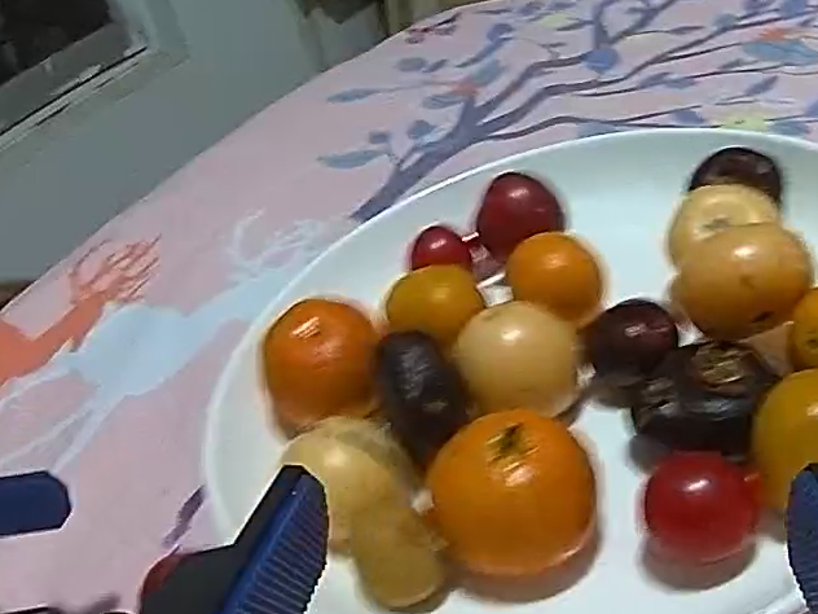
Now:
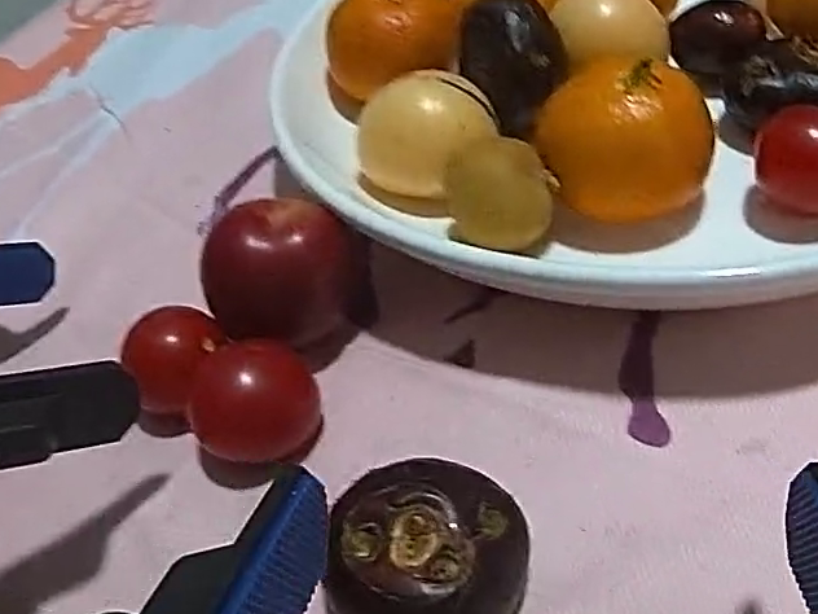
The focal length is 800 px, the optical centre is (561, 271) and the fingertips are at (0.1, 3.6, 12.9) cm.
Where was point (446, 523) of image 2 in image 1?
out of view
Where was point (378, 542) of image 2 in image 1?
out of view
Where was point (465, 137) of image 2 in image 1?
[364, 494]
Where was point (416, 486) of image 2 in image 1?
out of view
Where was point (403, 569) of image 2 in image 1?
out of view
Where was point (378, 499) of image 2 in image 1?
out of view
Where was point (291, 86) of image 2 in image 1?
[228, 413]
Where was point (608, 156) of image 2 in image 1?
[488, 521]
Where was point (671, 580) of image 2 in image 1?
out of view
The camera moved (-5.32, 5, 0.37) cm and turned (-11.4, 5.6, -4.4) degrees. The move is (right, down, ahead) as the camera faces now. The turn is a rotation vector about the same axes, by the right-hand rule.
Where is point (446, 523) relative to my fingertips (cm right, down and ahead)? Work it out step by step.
In image 1: out of view, so can't triangulate
Depth ≈ 13.9 cm
Right of the camera ≈ -2.1 cm
Down from the camera ≈ 4.6 cm
From the fingertips = (right, down, depth) - fingertips = (-2.1, 4.6, 13.9) - (0.1, 3.6, 12.9) = (-2.2, 1.0, 1.0) cm
Would the fingertips close on that exact spot? maybe
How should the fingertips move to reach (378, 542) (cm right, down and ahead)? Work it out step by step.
In image 1: out of view, so can't triangulate
Depth ≈ 13.7 cm
Right of the camera ≈ -3.3 cm
Down from the camera ≈ 4.9 cm
From the fingertips = (right, down, depth) - fingertips = (-3.3, 4.9, 13.7) - (0.1, 3.6, 12.9) = (-3.4, 1.3, 0.8) cm
Would the fingertips close on that exact spot? maybe
